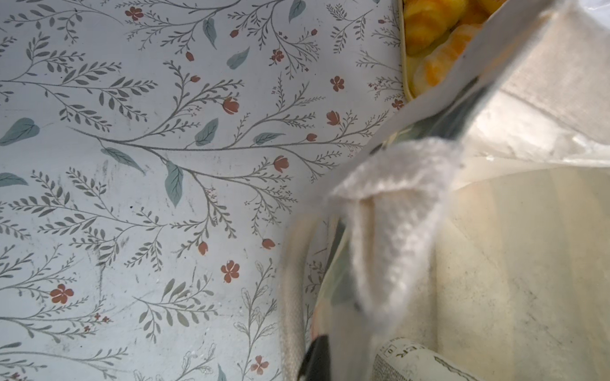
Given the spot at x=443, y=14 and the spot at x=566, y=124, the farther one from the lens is the spot at x=443, y=14.
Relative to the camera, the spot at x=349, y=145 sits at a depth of 31.4 centimeters.
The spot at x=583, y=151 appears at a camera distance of 8.9 centimeters.
